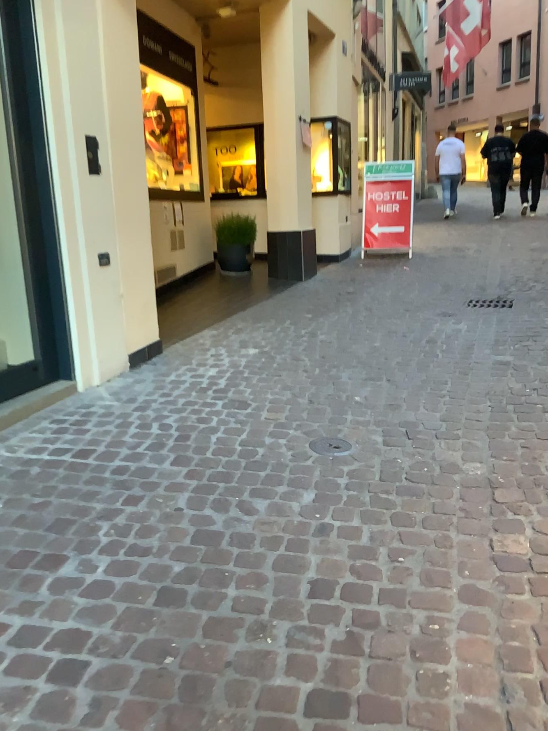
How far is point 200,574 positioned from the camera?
2019 mm

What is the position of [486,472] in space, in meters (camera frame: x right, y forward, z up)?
(0.85, 2.63, -0.43)

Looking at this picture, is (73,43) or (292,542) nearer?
(292,542)

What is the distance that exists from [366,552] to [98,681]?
0.91m

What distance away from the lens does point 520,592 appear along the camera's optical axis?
1894 millimetres

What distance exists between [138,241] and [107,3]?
4.48 feet

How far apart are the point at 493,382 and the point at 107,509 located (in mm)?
2260

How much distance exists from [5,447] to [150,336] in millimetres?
1584

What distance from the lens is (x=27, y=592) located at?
1.94 m

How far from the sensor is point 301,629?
1.77 metres

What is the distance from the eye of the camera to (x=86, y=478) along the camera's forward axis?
2.67 metres

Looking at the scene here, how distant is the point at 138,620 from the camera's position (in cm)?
181

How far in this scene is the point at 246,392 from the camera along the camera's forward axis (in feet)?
12.0

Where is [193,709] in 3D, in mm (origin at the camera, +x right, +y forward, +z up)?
(-184, 1510, -788)

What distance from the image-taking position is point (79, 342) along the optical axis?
3666 millimetres

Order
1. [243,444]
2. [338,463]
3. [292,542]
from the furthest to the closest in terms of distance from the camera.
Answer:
[243,444] > [338,463] > [292,542]

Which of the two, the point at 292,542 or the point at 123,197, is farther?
the point at 123,197

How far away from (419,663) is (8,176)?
10.4 ft

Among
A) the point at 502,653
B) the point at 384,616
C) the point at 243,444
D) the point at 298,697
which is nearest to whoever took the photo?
the point at 298,697

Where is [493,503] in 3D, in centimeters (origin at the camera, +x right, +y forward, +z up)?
(79, 239, -50)

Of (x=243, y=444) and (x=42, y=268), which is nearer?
(x=243, y=444)

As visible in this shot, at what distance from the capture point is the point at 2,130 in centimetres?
349

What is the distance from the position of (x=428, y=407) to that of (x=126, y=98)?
257cm
